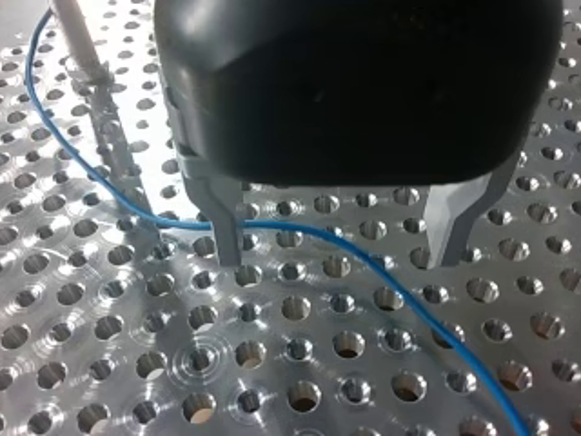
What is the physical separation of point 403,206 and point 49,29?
0.710ft

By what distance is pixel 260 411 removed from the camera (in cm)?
14.6

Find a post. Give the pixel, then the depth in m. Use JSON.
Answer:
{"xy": [77, 35], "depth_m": 0.241}

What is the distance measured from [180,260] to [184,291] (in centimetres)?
1.3

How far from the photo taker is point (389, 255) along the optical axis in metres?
0.18

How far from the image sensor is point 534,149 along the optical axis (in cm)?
20.7

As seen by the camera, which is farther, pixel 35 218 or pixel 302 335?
pixel 35 218

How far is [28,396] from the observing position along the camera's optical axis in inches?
6.06

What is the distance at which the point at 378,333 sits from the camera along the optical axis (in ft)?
0.52

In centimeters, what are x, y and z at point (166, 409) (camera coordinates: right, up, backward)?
(-3.4, -5.2, -14.8)

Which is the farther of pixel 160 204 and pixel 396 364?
pixel 160 204

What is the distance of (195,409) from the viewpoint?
0.15 meters

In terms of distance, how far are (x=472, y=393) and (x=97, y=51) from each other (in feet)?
0.77

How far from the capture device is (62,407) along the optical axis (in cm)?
15.1

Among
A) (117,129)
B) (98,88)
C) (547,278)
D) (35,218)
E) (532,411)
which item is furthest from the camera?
(98,88)

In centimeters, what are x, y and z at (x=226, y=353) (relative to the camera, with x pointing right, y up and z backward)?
(-1.9, -3.9, -15.8)

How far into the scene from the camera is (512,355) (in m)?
0.15

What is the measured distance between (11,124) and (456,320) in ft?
0.66
